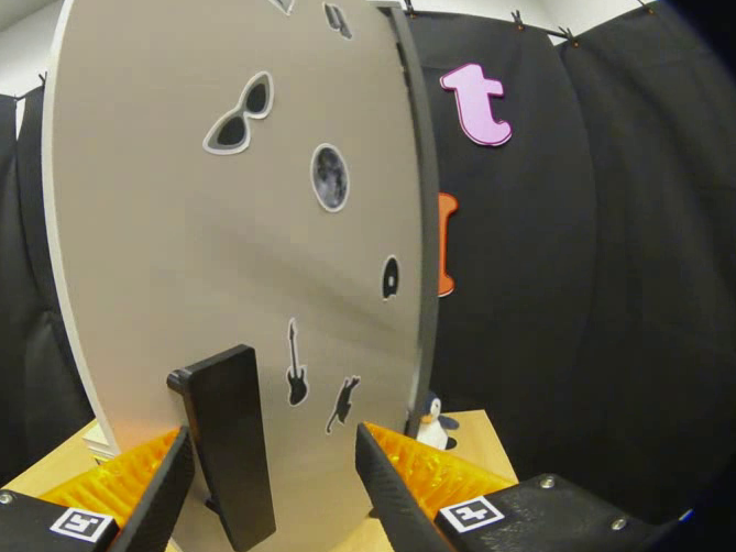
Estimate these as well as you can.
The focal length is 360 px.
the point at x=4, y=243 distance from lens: 64.7 centimeters.
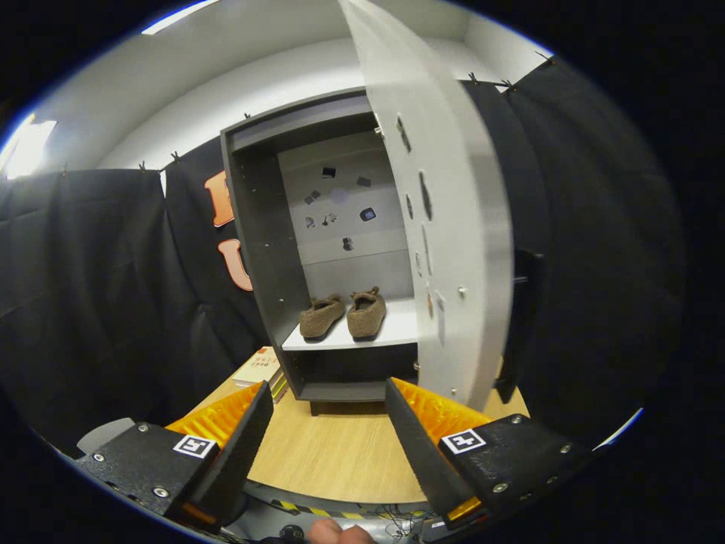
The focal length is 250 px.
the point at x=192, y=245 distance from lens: 97.6 centimeters.
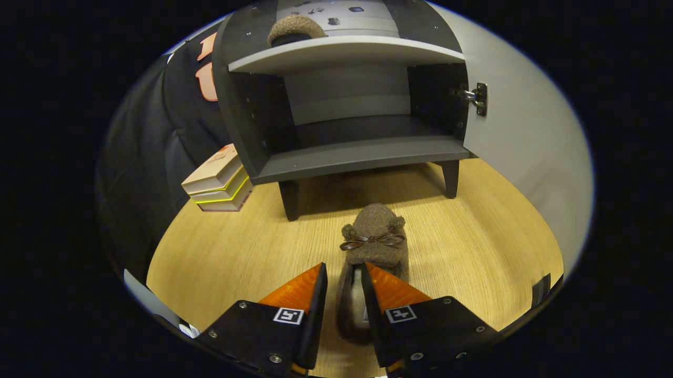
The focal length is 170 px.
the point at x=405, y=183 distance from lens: 33.5 centimeters.
